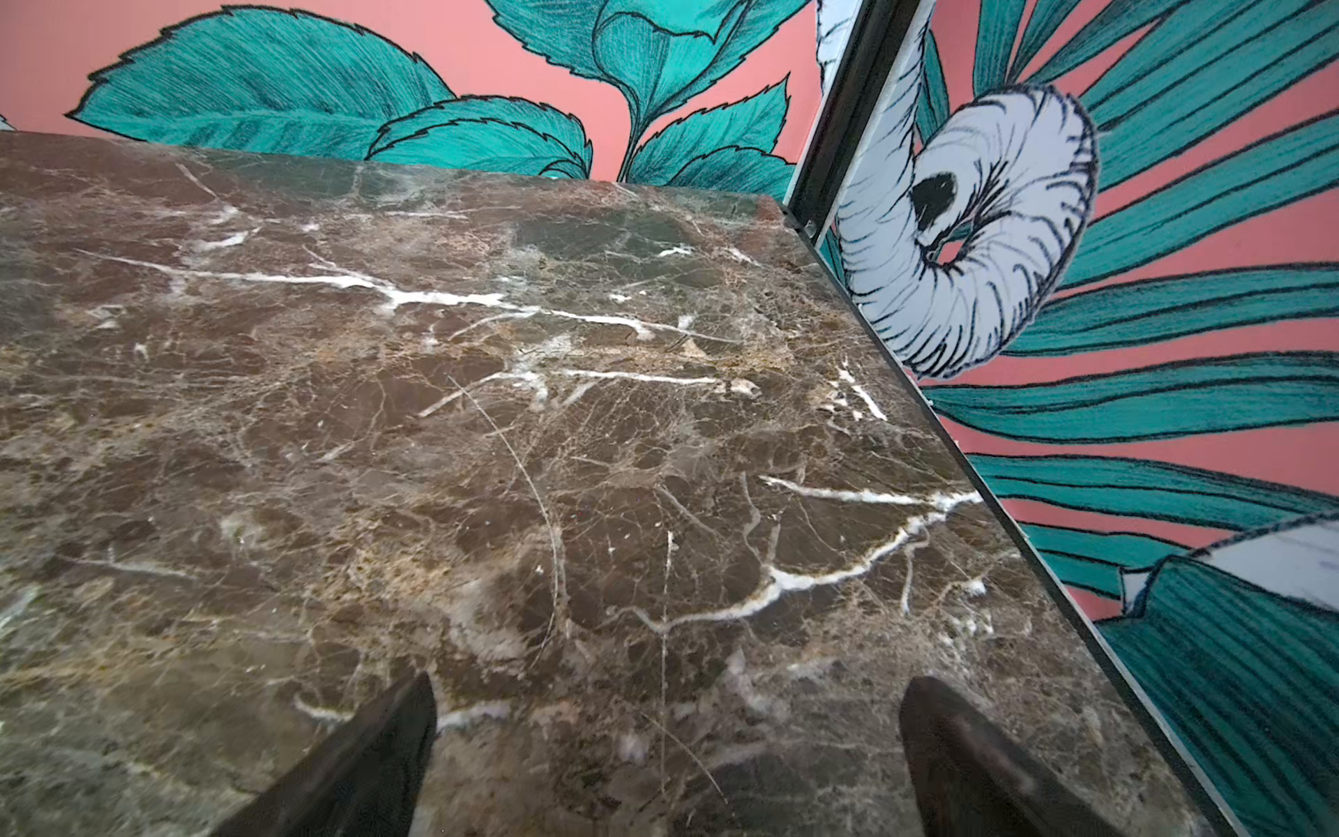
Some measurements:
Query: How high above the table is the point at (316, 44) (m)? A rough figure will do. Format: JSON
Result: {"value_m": 0.05}
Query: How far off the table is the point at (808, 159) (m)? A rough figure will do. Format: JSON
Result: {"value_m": 0.02}
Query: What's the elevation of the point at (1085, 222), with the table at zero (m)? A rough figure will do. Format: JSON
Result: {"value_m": 0.08}
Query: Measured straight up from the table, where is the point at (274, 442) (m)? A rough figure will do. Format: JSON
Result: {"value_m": 0.00}
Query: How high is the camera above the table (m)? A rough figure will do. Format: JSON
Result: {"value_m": 0.17}
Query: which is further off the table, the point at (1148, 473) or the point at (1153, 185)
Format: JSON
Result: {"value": "point at (1153, 185)"}
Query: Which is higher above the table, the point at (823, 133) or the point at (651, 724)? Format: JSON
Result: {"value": "point at (823, 133)"}
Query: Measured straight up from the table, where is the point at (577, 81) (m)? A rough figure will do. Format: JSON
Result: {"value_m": 0.05}
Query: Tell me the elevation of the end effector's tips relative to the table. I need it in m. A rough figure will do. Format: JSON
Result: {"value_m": 0.06}
